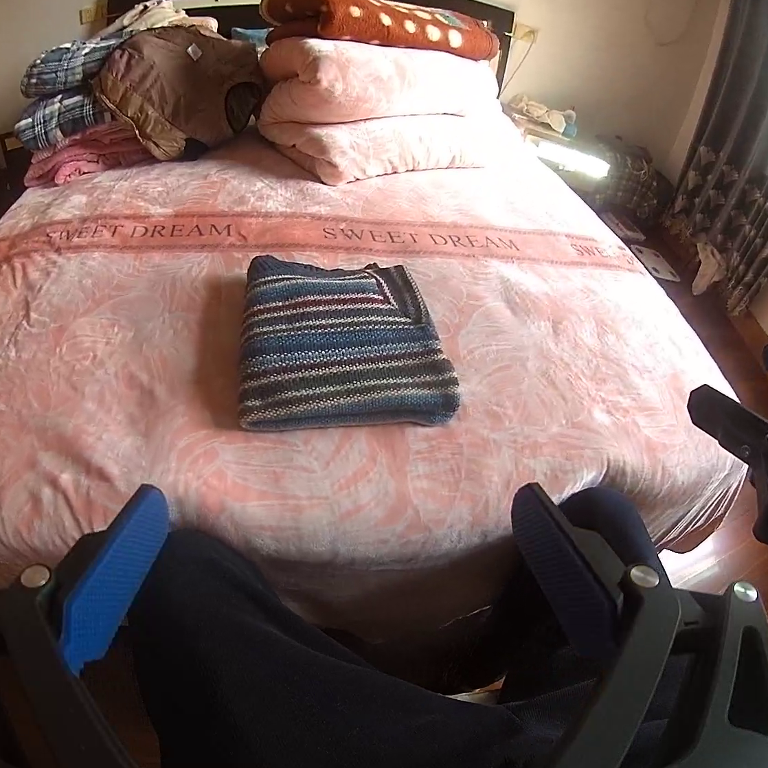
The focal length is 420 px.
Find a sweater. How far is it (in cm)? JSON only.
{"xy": [345, 345], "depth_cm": 50.2}
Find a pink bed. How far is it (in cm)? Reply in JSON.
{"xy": [63, 363], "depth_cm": 49.5}
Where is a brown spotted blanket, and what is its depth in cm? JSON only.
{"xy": [386, 19], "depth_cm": 67.7}
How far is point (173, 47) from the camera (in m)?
0.760
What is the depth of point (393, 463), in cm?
46.3
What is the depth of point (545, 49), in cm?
153.3
